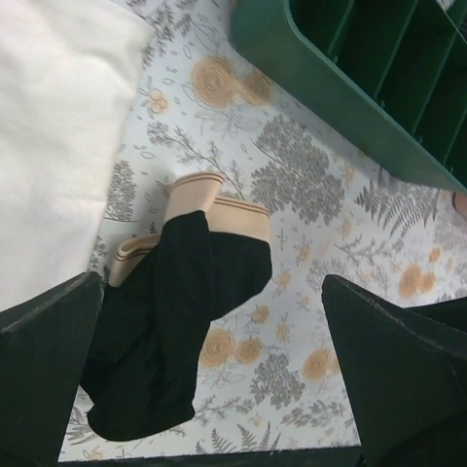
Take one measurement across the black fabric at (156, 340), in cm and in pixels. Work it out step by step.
True size ≈ 16.5 cm
Edge pixels: (103, 437), (217, 232)
Apparent size = sqrt((217 - 103)^2 + (437 - 232)^2) = 235 px
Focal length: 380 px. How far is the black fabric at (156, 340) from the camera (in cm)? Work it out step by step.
Depth = focal length * true size / apparent size = 380 * 16.5 / 235 = 26.7 cm
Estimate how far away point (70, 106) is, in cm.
23.8
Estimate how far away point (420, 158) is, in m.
0.332
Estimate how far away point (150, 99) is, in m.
0.284
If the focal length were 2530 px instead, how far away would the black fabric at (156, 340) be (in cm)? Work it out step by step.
Depth = focal length * true size / apparent size = 2530 * 16.5 / 235 = 177.6 cm
